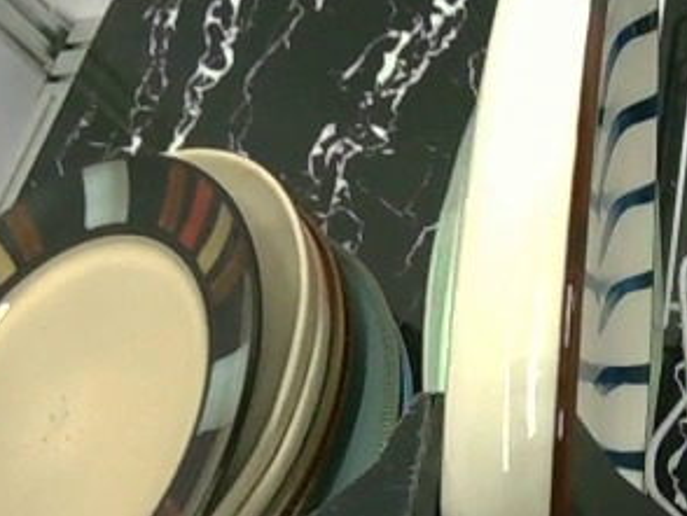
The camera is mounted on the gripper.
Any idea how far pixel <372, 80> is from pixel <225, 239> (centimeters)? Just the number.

21.1

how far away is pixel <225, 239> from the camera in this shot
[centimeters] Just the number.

34.9

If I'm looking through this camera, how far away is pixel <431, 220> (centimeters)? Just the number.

45.7

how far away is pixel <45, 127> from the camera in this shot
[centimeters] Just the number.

68.0

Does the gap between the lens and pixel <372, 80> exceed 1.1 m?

no

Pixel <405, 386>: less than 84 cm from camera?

yes

